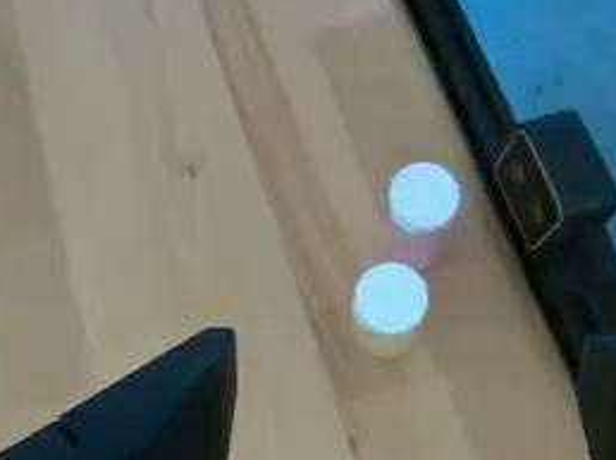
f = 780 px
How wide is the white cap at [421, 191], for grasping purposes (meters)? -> 0.026 meters
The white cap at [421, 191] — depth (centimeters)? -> 29.5 centimeters
